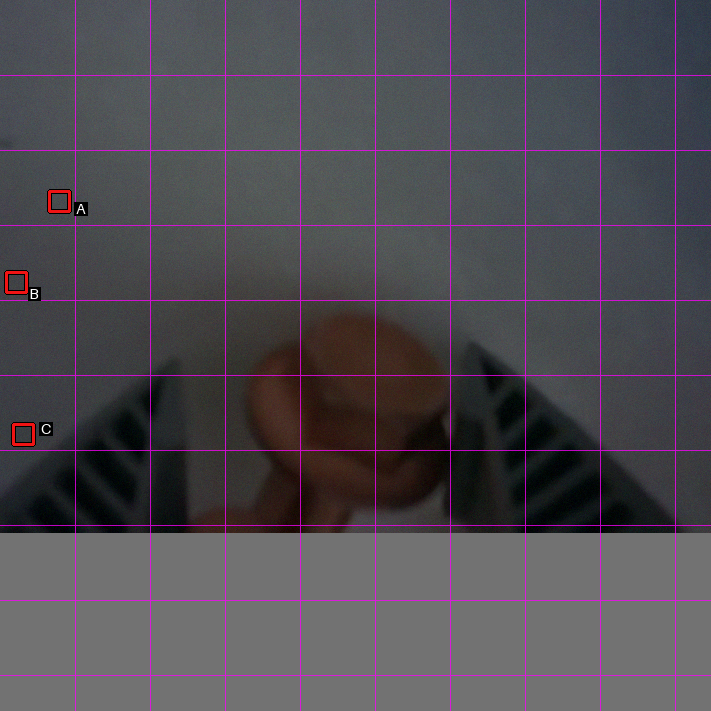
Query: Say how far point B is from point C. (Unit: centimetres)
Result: 4.7 cm
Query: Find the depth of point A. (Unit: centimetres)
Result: 16.3 cm
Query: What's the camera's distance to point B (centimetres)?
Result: 14.8 cm
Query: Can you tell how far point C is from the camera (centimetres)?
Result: 12.5 cm
